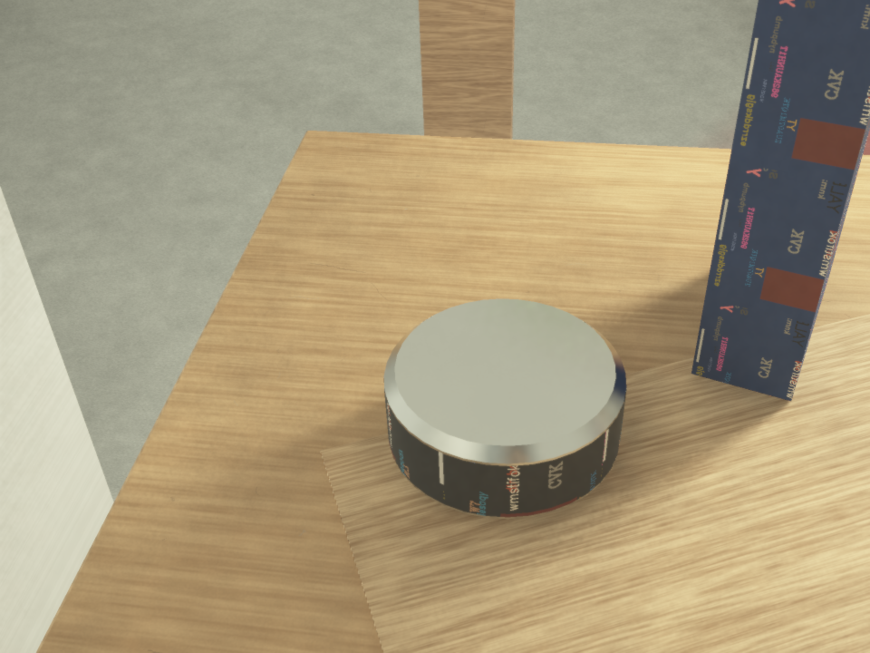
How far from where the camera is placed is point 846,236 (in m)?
0.461

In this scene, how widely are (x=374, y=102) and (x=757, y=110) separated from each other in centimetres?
176.2

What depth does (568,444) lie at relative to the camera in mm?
316

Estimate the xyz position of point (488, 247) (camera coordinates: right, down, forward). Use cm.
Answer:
(2.5, -3.7, 46.3)

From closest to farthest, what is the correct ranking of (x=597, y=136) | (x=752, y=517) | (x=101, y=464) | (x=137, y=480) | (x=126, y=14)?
(x=752, y=517)
(x=137, y=480)
(x=101, y=464)
(x=597, y=136)
(x=126, y=14)

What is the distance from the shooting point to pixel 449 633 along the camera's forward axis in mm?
301

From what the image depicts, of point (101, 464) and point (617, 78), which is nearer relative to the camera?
point (101, 464)

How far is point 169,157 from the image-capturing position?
1.863 metres

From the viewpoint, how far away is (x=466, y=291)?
0.437 metres

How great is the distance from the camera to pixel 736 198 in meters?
0.334

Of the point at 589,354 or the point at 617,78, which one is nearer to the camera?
the point at 589,354

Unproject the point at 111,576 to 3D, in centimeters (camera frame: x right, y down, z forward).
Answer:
(-10.6, 8.2, 32.3)

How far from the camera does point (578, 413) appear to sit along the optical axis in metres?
0.324

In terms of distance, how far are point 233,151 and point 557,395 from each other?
1.642 meters

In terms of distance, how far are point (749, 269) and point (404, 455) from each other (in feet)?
0.454

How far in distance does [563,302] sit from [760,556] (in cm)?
14.7

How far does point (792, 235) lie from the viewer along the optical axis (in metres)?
0.333
